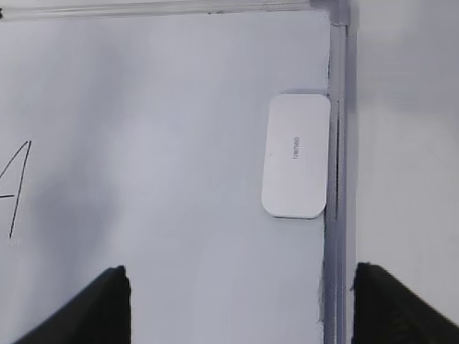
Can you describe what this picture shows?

A pale, rounded rectangular object sits on a whiteboard-like surface beside a grey frame edge, with dark gripper fingers visible in the bottom corners.

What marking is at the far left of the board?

Thin black pen lines

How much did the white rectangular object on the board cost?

I can't tell its price from the photo.

The eraser located at (297, 155) is on the left or the right of the end effector? Return JSON.

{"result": "right"}

the depth at the eraser located at (297, 155), in inches? Return JSON.

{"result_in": 17.3}

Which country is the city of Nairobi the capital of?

Nairobi is the capital of Kenya.

